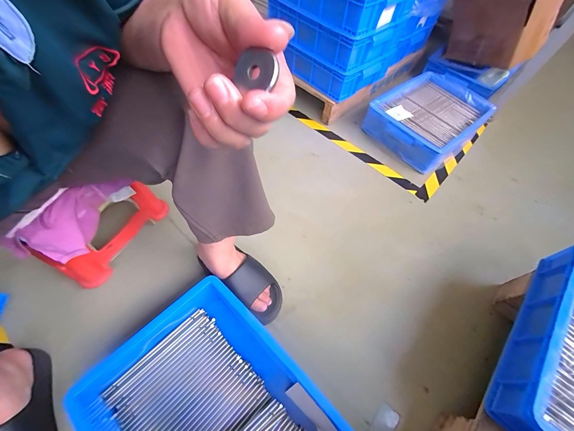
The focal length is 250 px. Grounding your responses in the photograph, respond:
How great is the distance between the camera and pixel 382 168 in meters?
0.918

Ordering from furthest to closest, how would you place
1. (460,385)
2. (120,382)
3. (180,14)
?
(460,385), (120,382), (180,14)

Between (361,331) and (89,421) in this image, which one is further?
(361,331)

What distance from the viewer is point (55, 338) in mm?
579

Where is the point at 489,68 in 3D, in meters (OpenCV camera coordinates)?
(0.864, -0.627, 1.088)

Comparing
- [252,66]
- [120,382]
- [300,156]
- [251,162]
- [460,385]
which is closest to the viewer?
[252,66]

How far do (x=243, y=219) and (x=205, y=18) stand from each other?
29.5cm

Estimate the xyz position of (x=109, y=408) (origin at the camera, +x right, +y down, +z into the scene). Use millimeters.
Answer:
(-333, 362, 479)

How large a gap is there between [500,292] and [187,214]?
2.609 ft

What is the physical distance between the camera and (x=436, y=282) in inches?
27.73

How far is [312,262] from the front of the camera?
0.721 meters

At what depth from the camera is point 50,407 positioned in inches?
19.40

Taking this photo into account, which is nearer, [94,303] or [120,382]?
[120,382]

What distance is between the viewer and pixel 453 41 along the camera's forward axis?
115.8 cm

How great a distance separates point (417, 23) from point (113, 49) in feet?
4.055

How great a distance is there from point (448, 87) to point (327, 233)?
0.857 m

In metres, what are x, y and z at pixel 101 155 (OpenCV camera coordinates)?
(-0.243, -0.078, 0.334)

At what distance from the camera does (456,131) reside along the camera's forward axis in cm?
94.0

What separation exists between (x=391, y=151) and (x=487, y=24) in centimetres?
68.6

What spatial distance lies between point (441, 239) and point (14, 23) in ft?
2.916

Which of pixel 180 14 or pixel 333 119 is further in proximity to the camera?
pixel 333 119

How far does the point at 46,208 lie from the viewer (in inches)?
17.48

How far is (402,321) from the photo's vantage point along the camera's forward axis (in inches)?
25.51
